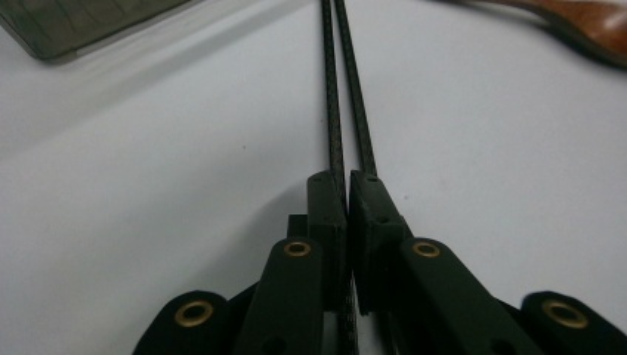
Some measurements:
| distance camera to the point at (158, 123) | 0.128 meters |
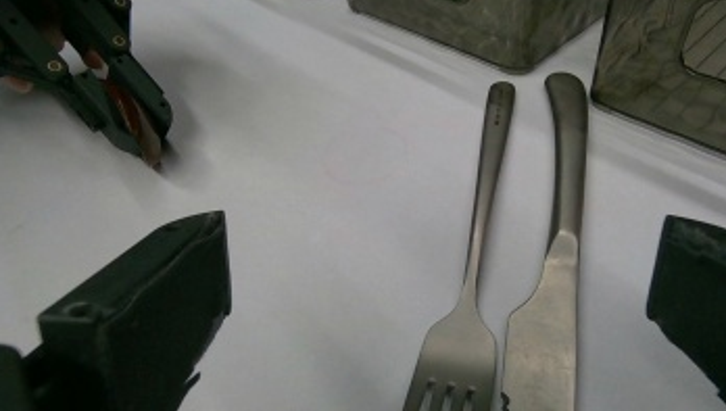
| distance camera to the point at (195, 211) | 0.205 meters |
